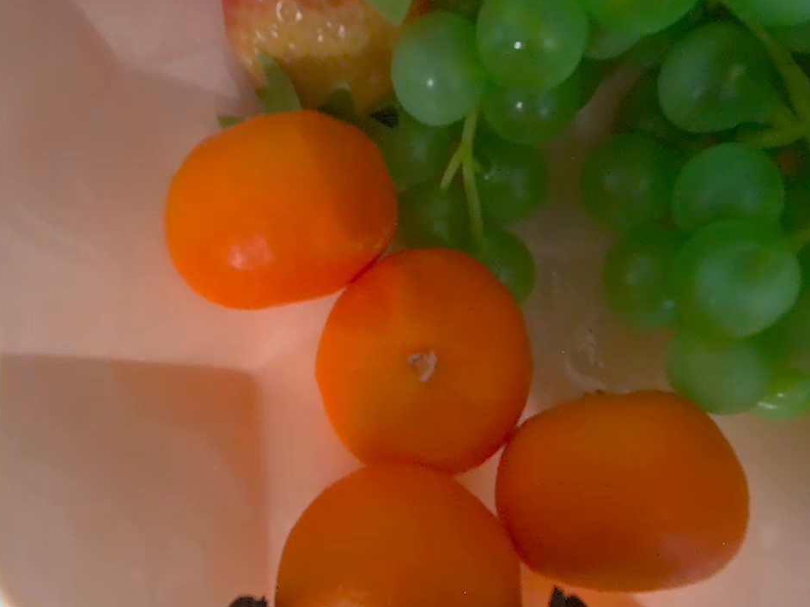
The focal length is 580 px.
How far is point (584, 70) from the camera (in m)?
0.107
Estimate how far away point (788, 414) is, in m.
0.112
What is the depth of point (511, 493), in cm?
10.0
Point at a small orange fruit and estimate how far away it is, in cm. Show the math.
Pixel: (398, 579)
Endpoints: (275, 604), (520, 604)
Apparent size = 520 - 275 = 245 px
Actual size ~ 3.8 cm
Depth = focal length * actual size / apparent size = 580 * 3.8 / 245 = 9.0 cm
